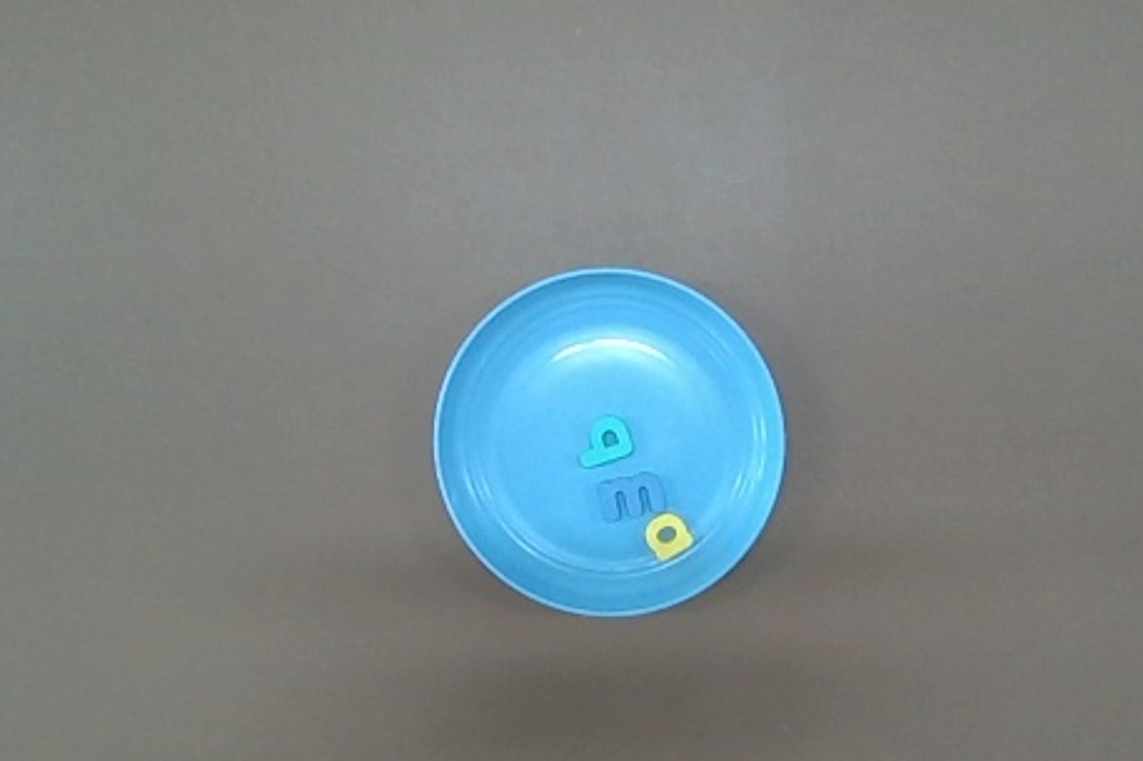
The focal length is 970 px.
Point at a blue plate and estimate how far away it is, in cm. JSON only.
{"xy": [607, 437], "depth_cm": 55.8}
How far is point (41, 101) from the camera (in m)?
0.537
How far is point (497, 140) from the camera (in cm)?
54.0
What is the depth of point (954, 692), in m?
0.592
